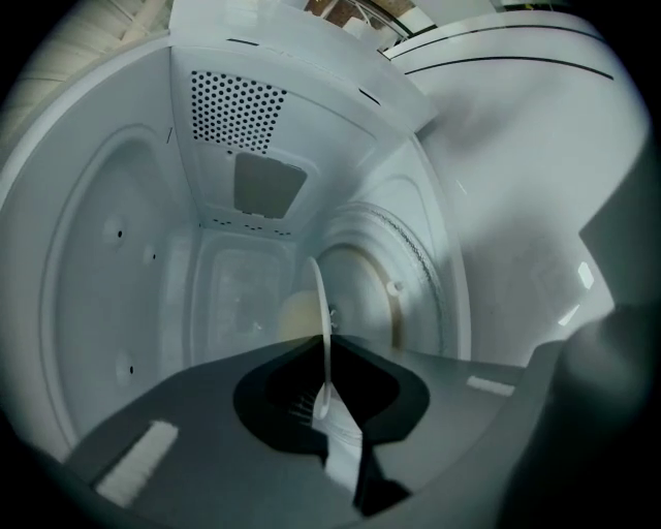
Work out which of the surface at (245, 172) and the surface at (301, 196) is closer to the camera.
the surface at (245, 172)
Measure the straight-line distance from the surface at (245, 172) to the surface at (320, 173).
approximately 7.2 cm
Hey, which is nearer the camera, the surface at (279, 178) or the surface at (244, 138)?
the surface at (244, 138)
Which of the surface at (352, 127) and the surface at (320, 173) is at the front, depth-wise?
the surface at (352, 127)
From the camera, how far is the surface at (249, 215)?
approximately 18.9 cm
